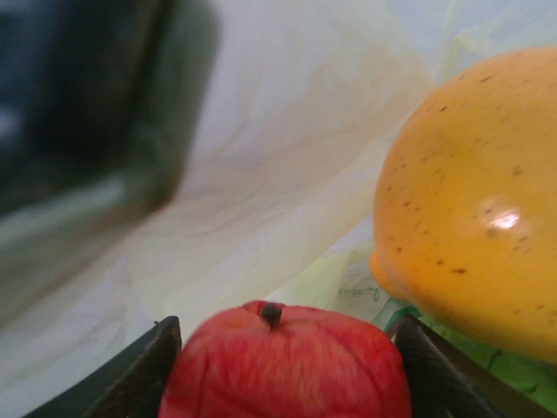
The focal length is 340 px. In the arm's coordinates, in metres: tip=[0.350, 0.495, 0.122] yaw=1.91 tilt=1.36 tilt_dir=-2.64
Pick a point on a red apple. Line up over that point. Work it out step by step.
Red apple: at (264, 359)
Where the gripper would land: below the image
Offset right in the image ~ 0.010 m
Offset up in the image ~ -0.017 m, after correcting for the viewing angle (in raw pixels, the point is above the landing spot)
Image right, in the arm's axes = (cos(yaw), sin(yaw)) = (cos(1.91), sin(1.91)) = (-0.333, 0.943)
Image up, in the arm's axes = (-sin(yaw), cos(yaw)) = (-0.943, -0.333)
Move = offset right * image right + offset up * image up = 0.010 * (-0.333, 0.943) + (-0.017) * (-0.943, -0.333) = (0.013, 0.015) m
Goal = tip + move = (0.350, 0.495) + (0.013, 0.015) = (0.363, 0.510) m
Distance to move = sqrt(0.013**2 + 0.015**2) = 0.01985 m
Lined up before the move (within 0.02 m)? 0.01985 < 0.02, so yes
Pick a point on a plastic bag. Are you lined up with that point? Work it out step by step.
Plastic bag: at (215, 239)
Where the gripper would land: below the image
Offset right in the image ~ -0.152 m
Offset up in the image ~ 0.187 m
Image right, in the arm's axes = (cos(yaw), sin(yaw)) = (cos(1.91), sin(1.91)) = (-0.333, 0.943)
Image up, in the arm's axes = (-sin(yaw), cos(yaw)) = (-0.943, -0.333)
Move = offset right * image right + offset up * image up = -0.152 * (-0.333, 0.943) + 0.187 * (-0.943, -0.333) = (-0.126, -0.206) m
Goal = tip + move = (0.350, 0.495) + (-0.126, -0.206) = (0.224, 0.289) m
Distance to move = sqrt((-0.126)**2 + (-0.206)**2) = 0.241 m
Lined up (within 0.02 m)? 0.241 >= 0.02, so no
